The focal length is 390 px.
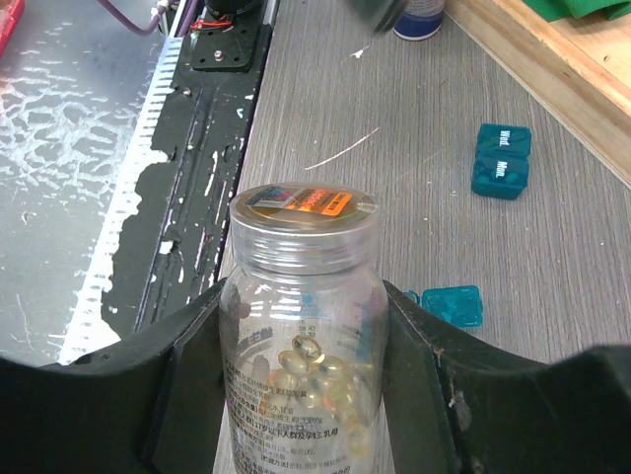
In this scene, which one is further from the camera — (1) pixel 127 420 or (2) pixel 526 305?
(2) pixel 526 305

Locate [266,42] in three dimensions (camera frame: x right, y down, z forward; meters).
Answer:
(-0.048, -0.221, 0.428)

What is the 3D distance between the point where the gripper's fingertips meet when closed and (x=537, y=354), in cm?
21.4

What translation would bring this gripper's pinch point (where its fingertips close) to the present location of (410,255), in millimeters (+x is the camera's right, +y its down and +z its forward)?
(84, -7, 165)

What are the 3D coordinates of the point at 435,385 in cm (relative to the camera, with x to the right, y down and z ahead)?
(2.4, 2.7, 7.4)

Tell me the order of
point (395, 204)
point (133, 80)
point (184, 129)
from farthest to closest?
point (133, 80) → point (184, 129) → point (395, 204)

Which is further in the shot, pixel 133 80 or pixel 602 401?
pixel 133 80

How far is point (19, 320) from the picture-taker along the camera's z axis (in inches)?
13.95

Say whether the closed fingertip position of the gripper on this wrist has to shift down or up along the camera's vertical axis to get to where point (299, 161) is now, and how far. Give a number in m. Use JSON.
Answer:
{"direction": "up", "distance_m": 0.093}

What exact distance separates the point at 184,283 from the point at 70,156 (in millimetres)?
212

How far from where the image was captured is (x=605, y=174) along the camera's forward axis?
1.014 ft

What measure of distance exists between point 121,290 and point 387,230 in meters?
0.242

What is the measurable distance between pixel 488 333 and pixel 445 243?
76mm

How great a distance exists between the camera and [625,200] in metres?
0.299

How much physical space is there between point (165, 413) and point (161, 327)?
0.025m

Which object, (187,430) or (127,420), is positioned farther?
(187,430)

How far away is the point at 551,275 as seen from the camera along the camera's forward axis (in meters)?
0.290

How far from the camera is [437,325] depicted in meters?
0.095

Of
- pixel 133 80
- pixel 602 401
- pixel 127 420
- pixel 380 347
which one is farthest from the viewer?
pixel 133 80

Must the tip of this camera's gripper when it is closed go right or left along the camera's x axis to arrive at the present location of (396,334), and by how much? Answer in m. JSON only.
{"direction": "right", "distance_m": 0.026}

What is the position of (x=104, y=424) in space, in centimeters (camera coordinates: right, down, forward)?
(-3.0, 2.7, 5.6)

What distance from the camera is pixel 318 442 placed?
0.105 m

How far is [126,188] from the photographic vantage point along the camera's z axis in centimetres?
38.7

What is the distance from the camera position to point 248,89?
1.341 feet

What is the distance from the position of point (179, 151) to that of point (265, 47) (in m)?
0.152

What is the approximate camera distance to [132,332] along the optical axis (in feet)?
1.084

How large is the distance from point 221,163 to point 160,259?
0.109 metres
